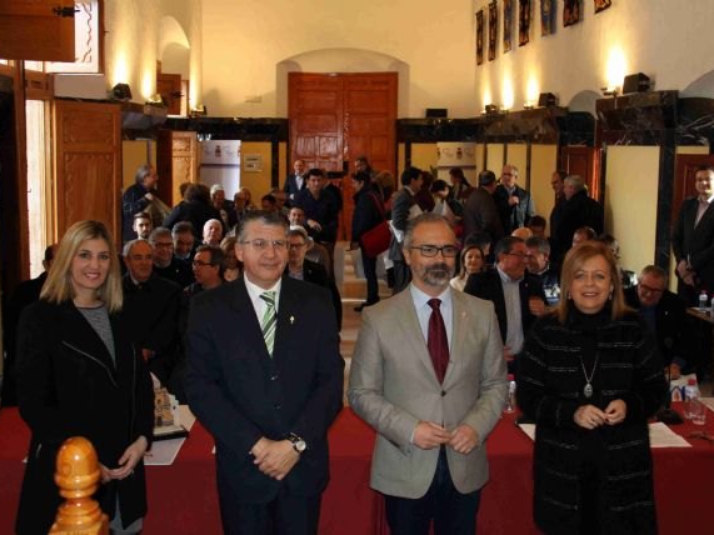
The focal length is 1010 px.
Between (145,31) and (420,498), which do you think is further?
(145,31)

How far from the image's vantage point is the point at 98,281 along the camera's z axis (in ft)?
11.9

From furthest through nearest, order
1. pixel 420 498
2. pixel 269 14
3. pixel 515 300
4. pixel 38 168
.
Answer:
pixel 269 14
pixel 38 168
pixel 515 300
pixel 420 498

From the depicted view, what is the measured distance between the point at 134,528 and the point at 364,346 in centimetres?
105

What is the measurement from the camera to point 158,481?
407cm

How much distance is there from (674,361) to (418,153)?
13567 mm

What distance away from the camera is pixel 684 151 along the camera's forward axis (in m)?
9.40

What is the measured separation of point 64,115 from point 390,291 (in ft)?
16.8

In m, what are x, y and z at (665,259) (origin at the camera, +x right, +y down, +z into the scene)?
(2.98, -0.08, 9.75)

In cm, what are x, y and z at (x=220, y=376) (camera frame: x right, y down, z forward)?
(-46, 37, 344)

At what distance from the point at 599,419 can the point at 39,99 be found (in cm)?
724

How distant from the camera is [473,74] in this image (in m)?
19.2

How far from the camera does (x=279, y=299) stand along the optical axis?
11.4ft

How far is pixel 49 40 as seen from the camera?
289 inches

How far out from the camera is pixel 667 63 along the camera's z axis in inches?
370

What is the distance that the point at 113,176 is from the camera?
33.5 ft

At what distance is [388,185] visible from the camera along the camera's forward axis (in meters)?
12.7

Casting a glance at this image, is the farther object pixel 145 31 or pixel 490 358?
pixel 145 31

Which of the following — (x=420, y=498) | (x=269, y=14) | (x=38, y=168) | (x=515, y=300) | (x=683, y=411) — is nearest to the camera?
(x=420, y=498)

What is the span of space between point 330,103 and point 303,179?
21.1 ft

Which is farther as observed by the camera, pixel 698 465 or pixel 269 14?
pixel 269 14

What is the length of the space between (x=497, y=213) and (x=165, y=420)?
25.2ft

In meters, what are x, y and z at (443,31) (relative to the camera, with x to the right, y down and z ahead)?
(1.63, -4.44, 19.04)
